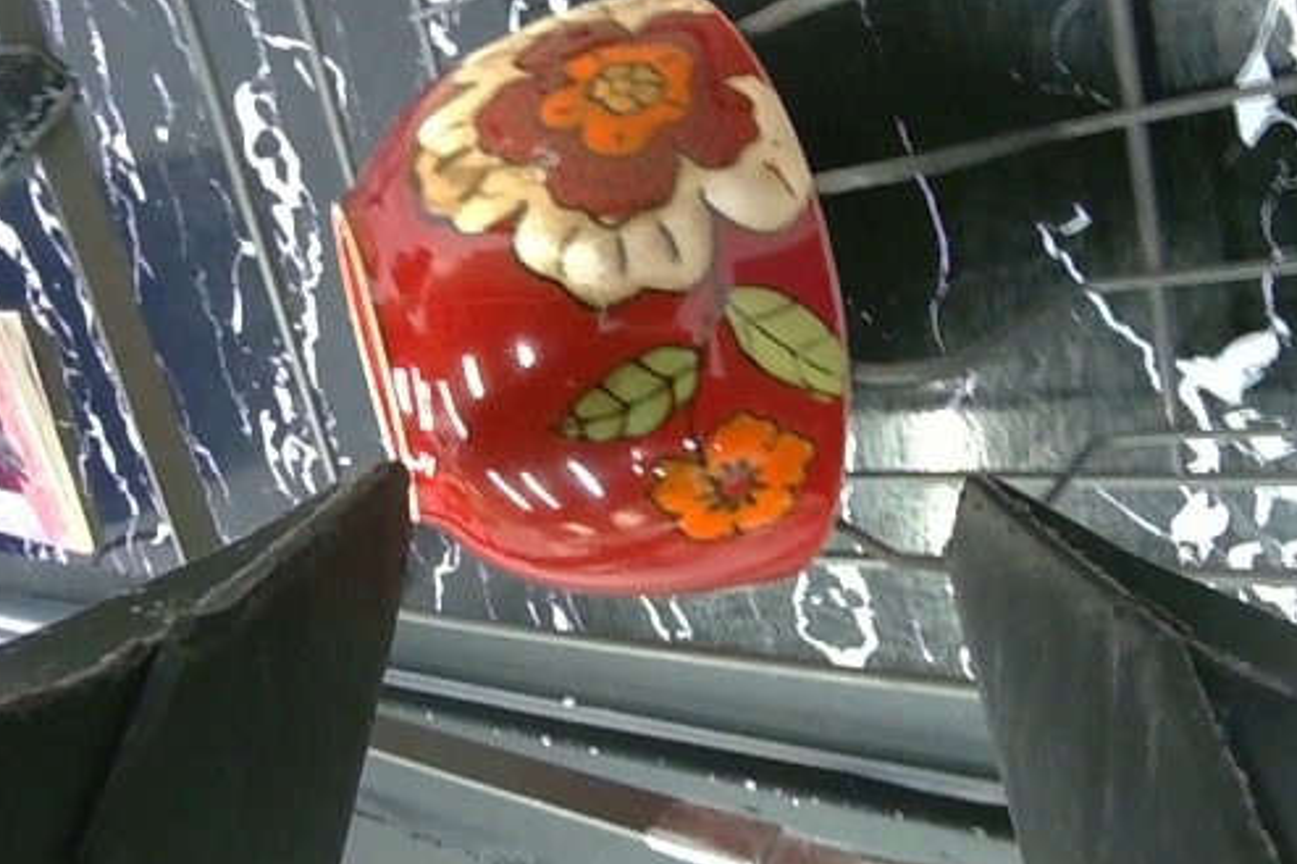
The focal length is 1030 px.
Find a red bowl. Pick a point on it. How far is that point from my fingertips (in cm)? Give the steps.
Where the fingertips would meet: pixel (670, 492), depth ≈ 14.9 cm
Red bowl: pixel (594, 295), depth ≈ 14.7 cm
Ahead = object depth - fingertip depth = 14.7 - 14.9 = -0.2 cm
Right of the fingertips ≈ -1.1 cm
Down from the fingertips ≈ -2.8 cm
Straight-line distance = sqrt(ahead^2 + right^2 + down^2) = sqrt((-0.2)^2 + (-1.1)^2 + (-2.8)^2) = 3.0 cm
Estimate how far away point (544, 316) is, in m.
0.15
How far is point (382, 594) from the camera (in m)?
0.14
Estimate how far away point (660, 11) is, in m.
0.17
